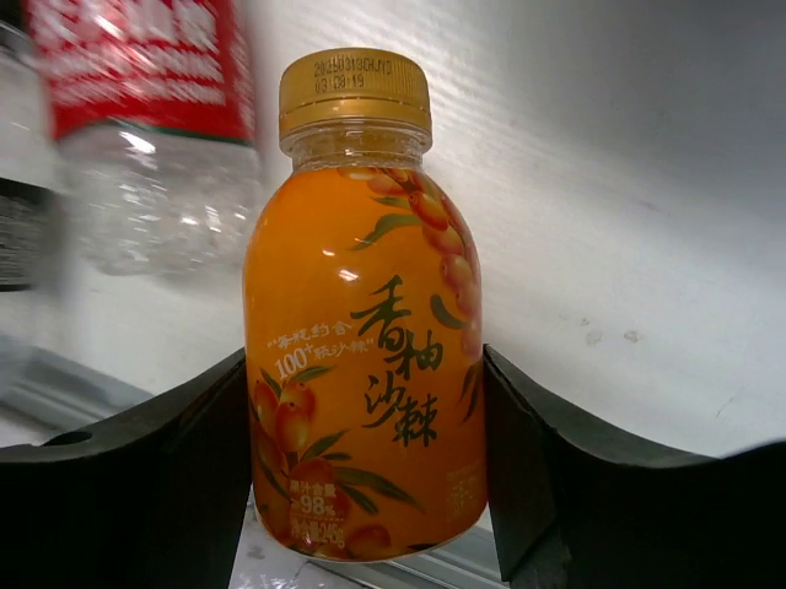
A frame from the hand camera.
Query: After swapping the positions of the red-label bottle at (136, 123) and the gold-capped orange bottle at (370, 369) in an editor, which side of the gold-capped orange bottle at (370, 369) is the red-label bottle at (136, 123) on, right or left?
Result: Right
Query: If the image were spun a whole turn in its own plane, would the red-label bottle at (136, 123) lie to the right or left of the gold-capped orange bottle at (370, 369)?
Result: Left
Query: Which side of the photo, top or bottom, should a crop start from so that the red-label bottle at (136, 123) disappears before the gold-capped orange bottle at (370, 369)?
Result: Top
